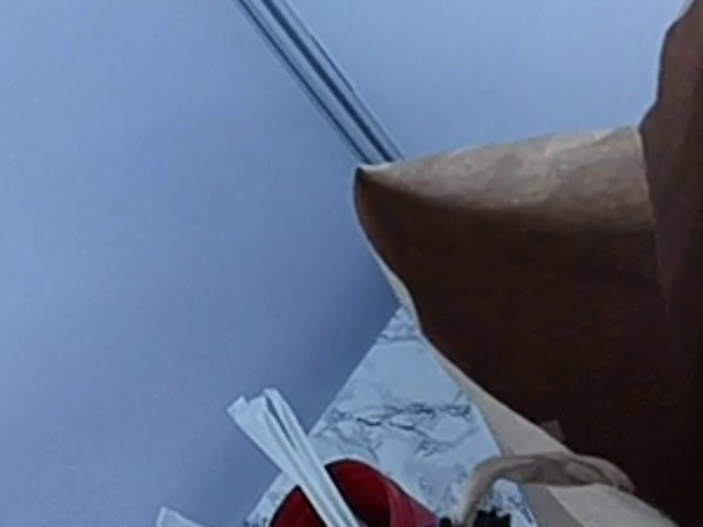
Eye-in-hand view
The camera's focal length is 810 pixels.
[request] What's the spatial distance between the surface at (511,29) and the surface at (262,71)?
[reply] ~29.4 cm
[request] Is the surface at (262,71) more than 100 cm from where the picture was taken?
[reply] no
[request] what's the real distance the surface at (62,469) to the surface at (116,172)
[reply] ~27.7 cm
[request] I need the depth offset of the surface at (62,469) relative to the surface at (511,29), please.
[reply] ~13.9 cm
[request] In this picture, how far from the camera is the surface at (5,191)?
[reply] ~65.2 cm
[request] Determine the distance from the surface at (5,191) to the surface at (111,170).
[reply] ~10.0 cm
